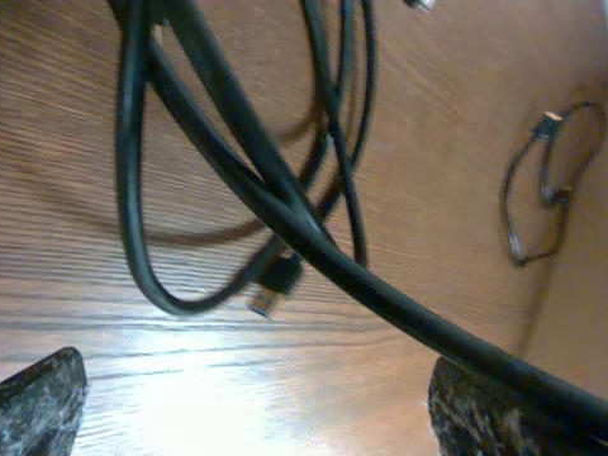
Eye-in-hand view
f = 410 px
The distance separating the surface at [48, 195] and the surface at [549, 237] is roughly 26.6 inches.
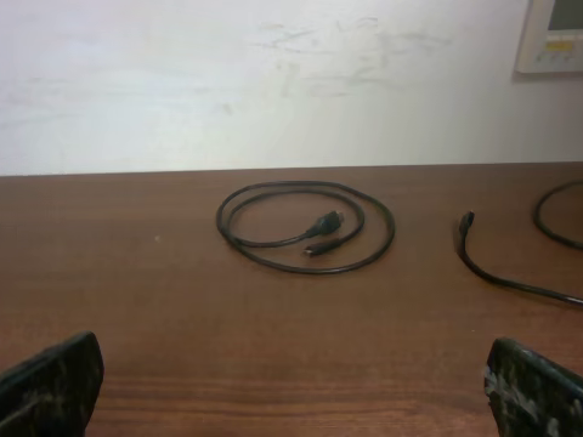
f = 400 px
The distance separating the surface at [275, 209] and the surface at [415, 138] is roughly 10.3 inches.
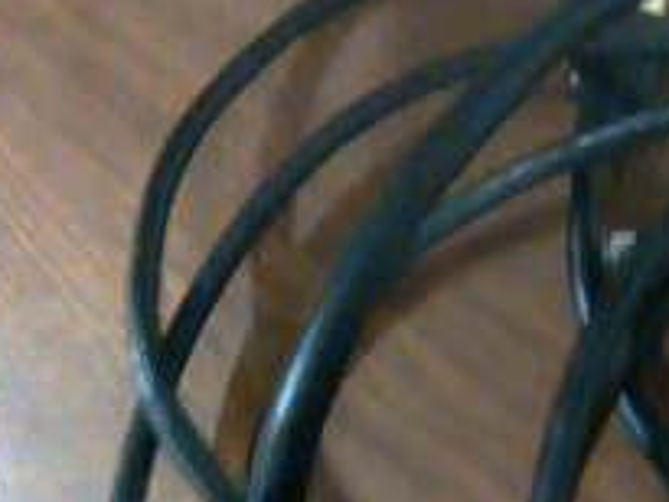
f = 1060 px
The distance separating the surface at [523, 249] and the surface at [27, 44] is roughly 4.8 inches.
